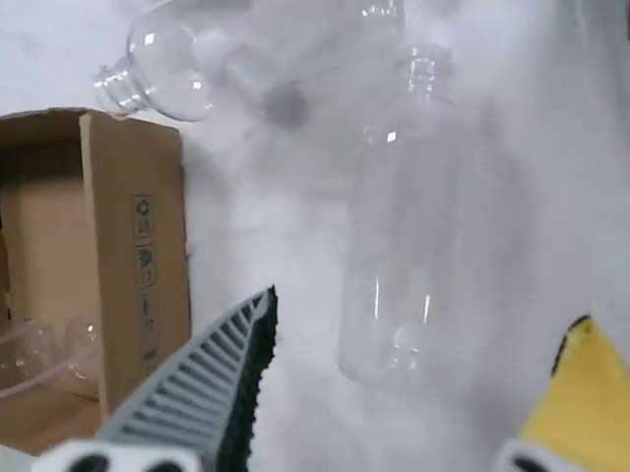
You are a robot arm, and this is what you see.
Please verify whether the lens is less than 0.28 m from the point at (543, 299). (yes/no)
Yes.
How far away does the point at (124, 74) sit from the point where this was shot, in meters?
0.261 m.
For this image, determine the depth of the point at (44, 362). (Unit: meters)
0.297 m.
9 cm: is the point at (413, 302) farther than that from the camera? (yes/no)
Yes.
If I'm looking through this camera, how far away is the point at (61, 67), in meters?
0.288 m.
